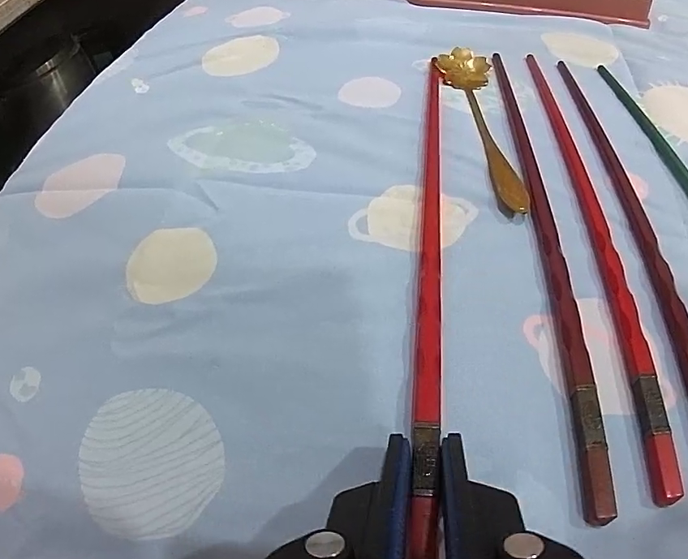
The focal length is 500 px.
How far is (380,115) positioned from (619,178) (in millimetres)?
109

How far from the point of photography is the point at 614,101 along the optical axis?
0.224 m

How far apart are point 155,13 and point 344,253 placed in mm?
674

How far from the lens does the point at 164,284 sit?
0.168 m

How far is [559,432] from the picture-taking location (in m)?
0.124

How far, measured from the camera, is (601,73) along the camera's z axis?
241 millimetres

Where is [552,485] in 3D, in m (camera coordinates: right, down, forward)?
(0.054, 0.055, 0.115)

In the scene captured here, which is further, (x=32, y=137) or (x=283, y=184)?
(x=32, y=137)

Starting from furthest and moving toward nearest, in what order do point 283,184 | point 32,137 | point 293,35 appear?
point 32,137 → point 293,35 → point 283,184

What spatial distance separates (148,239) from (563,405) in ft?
0.513

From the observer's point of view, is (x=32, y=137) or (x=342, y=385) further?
(x=32, y=137)

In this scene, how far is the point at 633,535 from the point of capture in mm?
103

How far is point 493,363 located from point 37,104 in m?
0.564

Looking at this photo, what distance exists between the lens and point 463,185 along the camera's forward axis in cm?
18.7

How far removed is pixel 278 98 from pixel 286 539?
196mm

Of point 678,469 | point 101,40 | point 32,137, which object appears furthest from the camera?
point 101,40

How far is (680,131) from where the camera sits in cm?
20.8

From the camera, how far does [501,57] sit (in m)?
0.252

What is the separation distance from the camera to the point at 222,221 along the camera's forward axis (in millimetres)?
184

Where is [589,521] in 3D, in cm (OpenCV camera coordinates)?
(6.2, 6.3, 10.7)

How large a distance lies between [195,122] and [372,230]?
115 mm

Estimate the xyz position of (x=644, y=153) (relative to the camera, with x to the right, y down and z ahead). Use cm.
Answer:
(13.7, -6.2, 19.7)

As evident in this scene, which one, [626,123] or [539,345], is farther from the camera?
[626,123]
